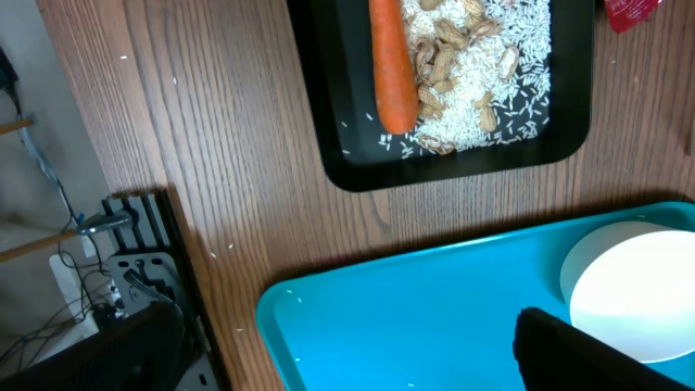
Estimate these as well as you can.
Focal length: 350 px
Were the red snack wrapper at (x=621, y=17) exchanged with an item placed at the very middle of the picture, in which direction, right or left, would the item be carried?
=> right
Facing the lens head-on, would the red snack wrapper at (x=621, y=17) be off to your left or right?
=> left
